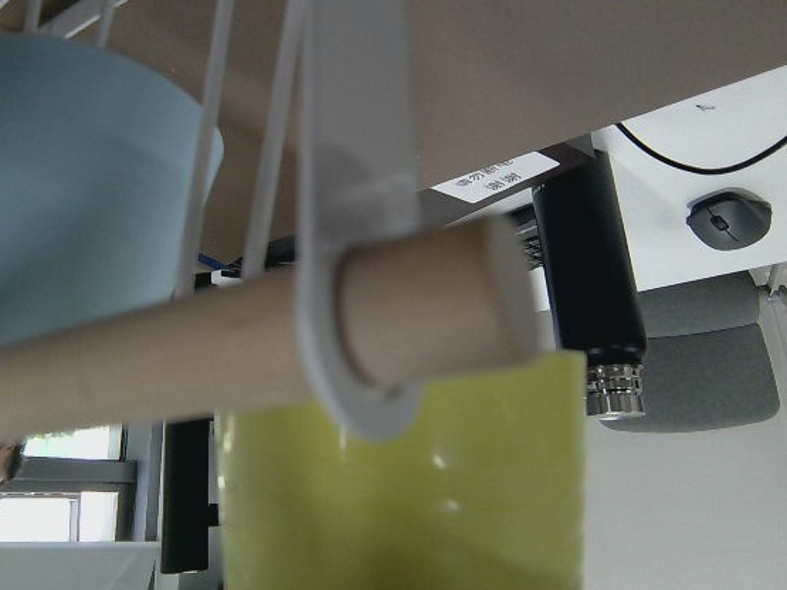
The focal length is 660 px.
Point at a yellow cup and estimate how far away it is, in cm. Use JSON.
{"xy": [470, 501], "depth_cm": 10.0}
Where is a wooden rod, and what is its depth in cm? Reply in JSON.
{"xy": [436, 305], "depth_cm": 5.4}
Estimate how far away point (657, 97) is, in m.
0.325
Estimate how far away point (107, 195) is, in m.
0.155
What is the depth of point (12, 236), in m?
0.145
